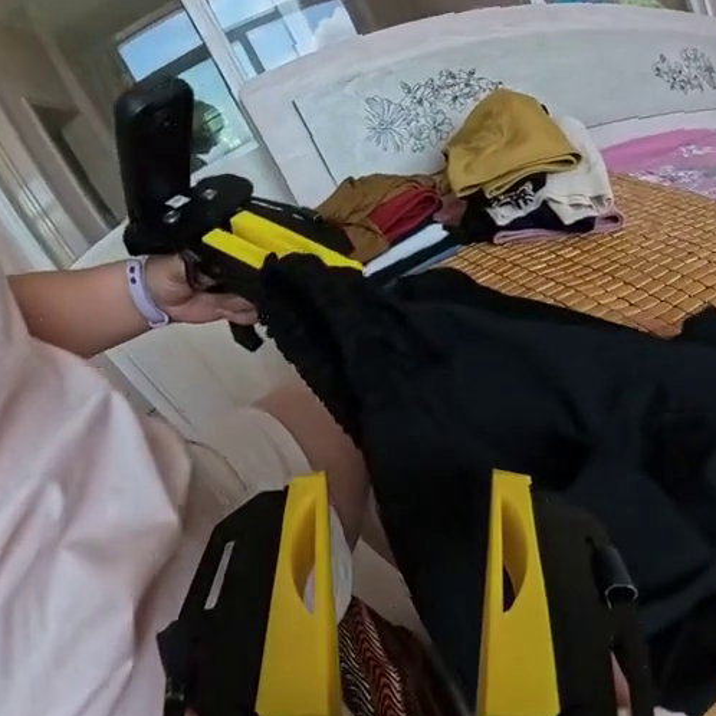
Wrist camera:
Q1. depth check: the surface at (x=223, y=363) beyond the surface at (x=597, y=299)?
A: Yes
B: No
A1. A

Q2. Depth reading at the surface at (x=242, y=157)?
A: 41 inches
B: 75 inches
C: 12 inches
D: 23 inches
A2. A

Q3. From where this photo was taken, how far away is the surface at (x=515, y=246)?
A: 12 inches
B: 19 inches
C: 29 inches
A3. C

Q4. Please compute the straight-line distance between the surface at (x=242, y=157) and the surface at (x=223, y=363).
A: 10 inches
B: 15 inches
C: 6 inches
D: 24 inches
A4. D

Q5. checking depth order, the surface at (x=466, y=161) or the surface at (x=190, y=227) nearer the camera?
A: the surface at (x=466, y=161)
B: the surface at (x=190, y=227)
A5. B

